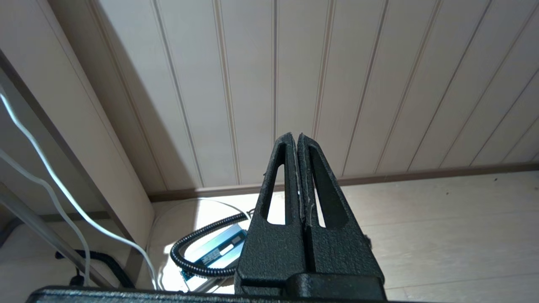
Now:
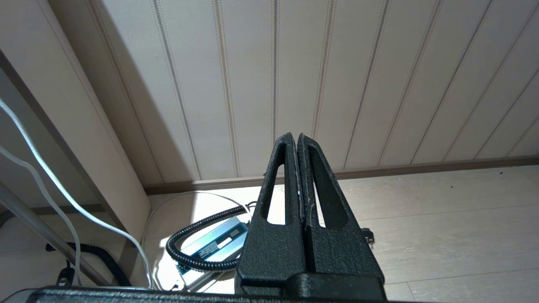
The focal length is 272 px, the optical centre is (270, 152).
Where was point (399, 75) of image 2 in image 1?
[395, 88]
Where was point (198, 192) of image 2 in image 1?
[200, 199]
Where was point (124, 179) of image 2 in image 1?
[129, 188]
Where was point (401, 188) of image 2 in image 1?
[398, 195]
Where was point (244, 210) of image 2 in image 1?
[245, 217]
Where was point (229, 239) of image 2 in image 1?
[231, 246]
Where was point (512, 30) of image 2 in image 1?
[503, 46]
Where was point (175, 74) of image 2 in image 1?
[179, 88]
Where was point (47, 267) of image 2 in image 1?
[56, 274]
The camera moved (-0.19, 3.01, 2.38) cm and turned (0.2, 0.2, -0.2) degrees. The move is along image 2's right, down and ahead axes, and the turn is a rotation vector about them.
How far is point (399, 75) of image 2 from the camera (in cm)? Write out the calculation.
Same point in image 1: (395, 88)
Lens distortion: small
Corrected for the turn = (395, 88) rotated by (-0.2, -0.2, 0.2) degrees = (394, 90)
Shift in y = 90 − 75 = 15 px
Pixels from centre = 90 − 152 = -62 px
Depth = (focal length × move down − pixels from centre × move ahead) ÷ shift = (272 × 3.01 − (-62) × 2.38) ÷ 15 = (818.72 − (-147.56)) ÷ 15 = 966.28 ÷ 15 = 64.4 cm
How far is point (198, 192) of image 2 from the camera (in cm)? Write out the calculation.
Same point in image 1: (200, 199)
Lens distortion: small
Corrected for the turn = (200, 199) rotated by (-0.2, -0.2, 0.2) degrees = (199, 200)
Shift in y = 200 − 192 = 8 px, too small to triangulate
Depth ≈ 88.6 cm
